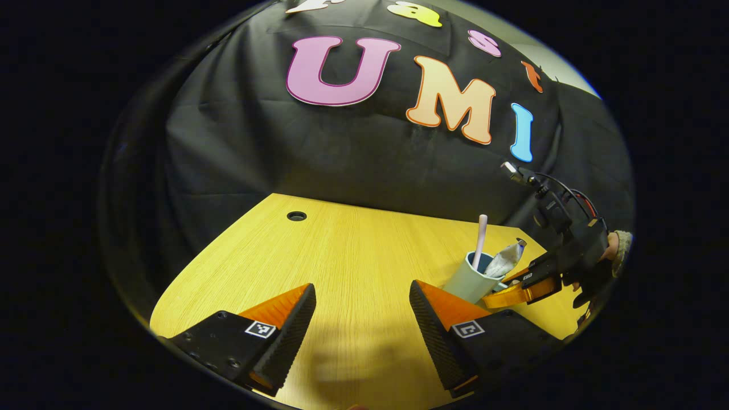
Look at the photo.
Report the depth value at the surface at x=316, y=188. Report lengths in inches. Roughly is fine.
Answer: 23
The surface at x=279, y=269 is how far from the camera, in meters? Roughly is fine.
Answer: 0.28
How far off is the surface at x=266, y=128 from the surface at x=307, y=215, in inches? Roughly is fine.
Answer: 13
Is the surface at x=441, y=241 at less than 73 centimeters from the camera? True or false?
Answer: True
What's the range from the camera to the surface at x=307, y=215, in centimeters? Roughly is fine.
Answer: 49
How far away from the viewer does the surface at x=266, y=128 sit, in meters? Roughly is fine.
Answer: 0.45
